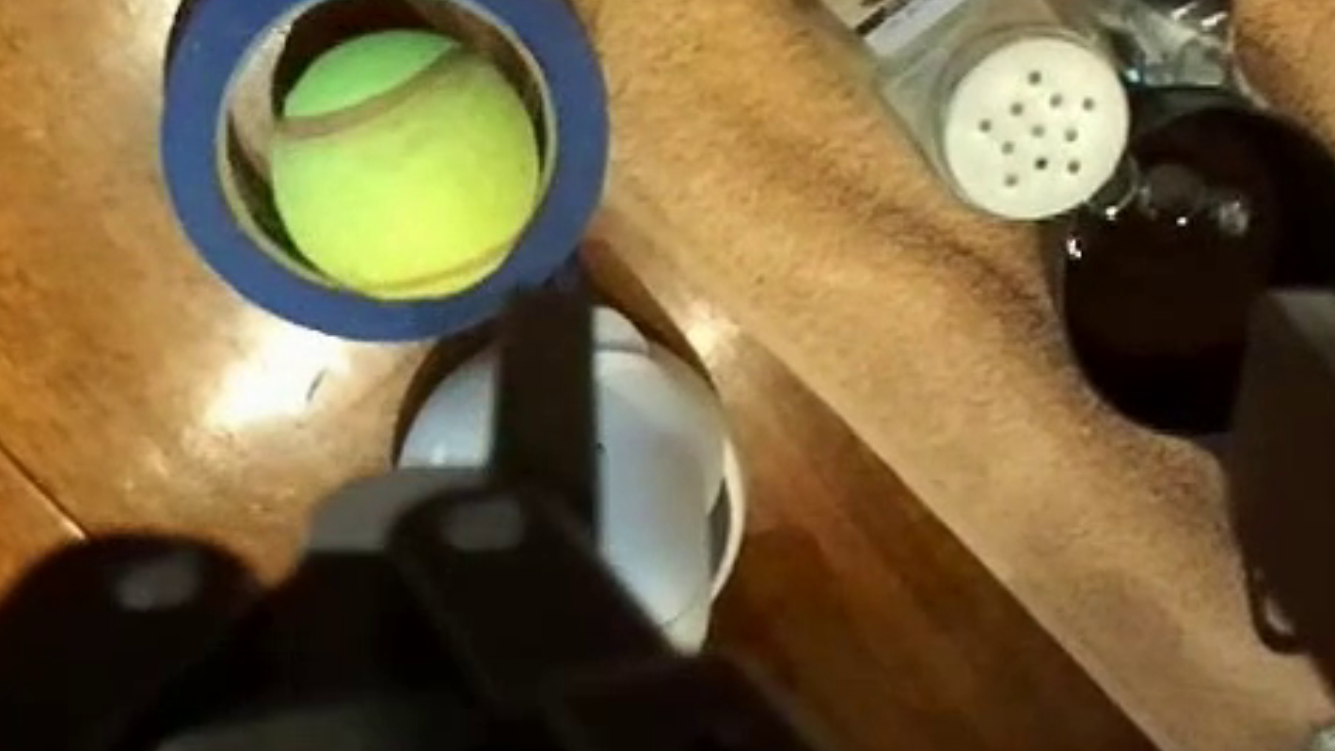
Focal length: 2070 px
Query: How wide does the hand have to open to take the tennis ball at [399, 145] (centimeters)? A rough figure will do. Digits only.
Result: 6
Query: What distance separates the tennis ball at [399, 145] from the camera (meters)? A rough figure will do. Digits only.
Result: 0.47
